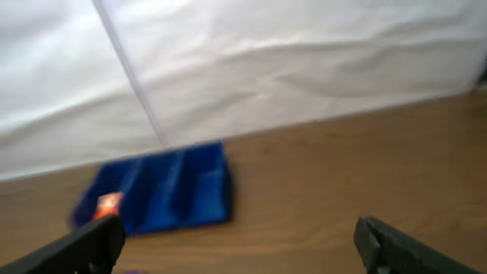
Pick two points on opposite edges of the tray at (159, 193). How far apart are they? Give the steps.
True size ≈ 30.8 cm
Opposite edges: (73, 209), (231, 179)
Size in pixels = sqrt((231 - 73)^2 + (209 - 179)^2) = 161 px
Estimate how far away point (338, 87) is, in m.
0.599
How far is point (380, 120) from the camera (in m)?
0.604
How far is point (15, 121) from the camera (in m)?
0.667
